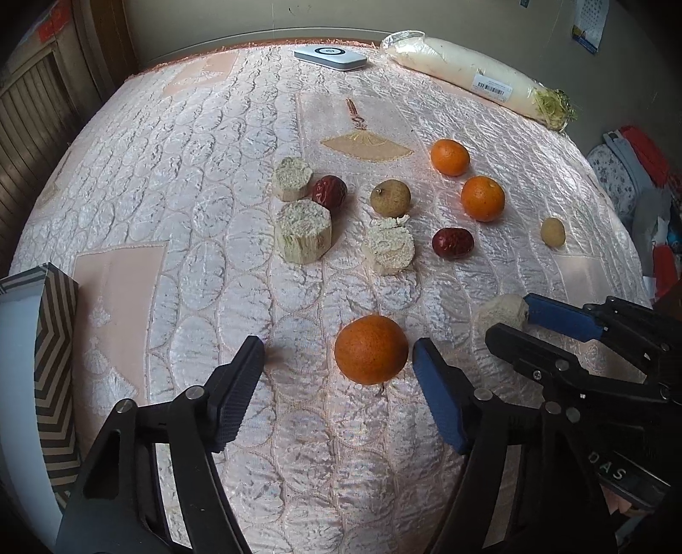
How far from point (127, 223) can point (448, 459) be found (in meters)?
0.261

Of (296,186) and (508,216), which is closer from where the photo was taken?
(296,186)

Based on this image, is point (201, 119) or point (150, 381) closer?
point (150, 381)

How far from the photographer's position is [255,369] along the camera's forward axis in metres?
0.105

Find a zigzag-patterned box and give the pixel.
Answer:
(41, 362)

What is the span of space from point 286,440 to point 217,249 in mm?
113

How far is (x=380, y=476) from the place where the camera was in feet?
0.338

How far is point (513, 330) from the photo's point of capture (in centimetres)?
10.7

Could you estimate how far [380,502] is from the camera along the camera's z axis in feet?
0.314

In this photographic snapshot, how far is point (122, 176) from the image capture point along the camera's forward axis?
0.168 meters

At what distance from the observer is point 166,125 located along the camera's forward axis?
0.198 metres

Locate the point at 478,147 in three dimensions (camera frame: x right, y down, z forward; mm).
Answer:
(147, -137, 221)

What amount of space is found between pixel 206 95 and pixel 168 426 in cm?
32.6

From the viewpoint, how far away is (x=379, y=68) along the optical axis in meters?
0.282

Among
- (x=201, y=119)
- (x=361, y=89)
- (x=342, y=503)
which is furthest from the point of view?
(x=361, y=89)

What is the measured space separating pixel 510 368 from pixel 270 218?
0.177m

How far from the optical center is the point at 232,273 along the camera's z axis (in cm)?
14.1

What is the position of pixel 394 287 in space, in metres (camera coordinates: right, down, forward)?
(0.032, 0.005, 0.146)
